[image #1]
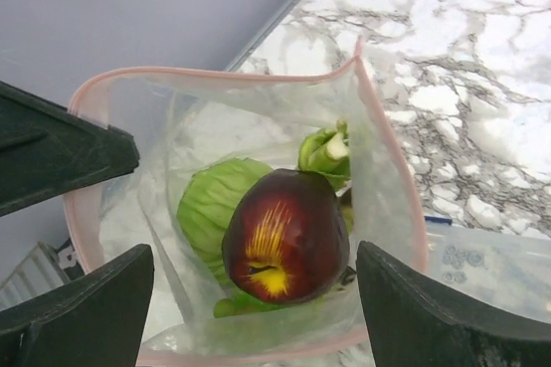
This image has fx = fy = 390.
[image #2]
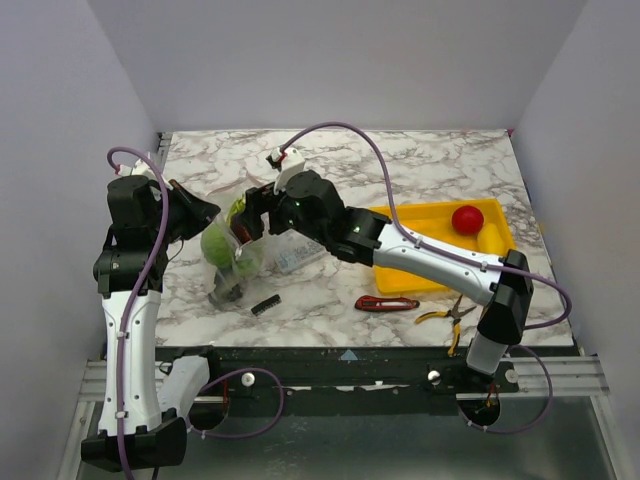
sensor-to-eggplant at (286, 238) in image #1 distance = 0.197 m
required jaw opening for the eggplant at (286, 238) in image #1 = 0.071 m
